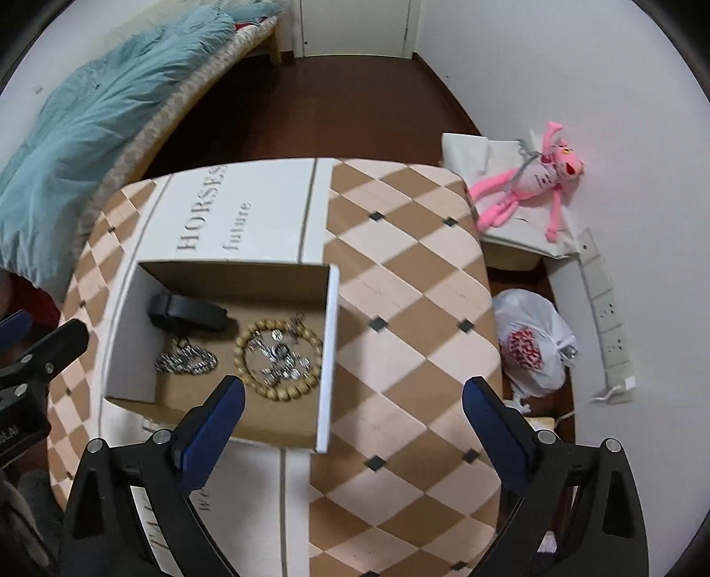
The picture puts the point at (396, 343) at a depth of 9.3 inches.
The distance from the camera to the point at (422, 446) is 7.9 inches.
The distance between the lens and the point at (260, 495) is 7.1 inches.
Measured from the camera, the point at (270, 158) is 37.8 inches away.
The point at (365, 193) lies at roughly 11.8 inches from the camera.
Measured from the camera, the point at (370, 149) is 39.0 inches away.
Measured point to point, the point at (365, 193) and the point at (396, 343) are 6.9 inches apart.
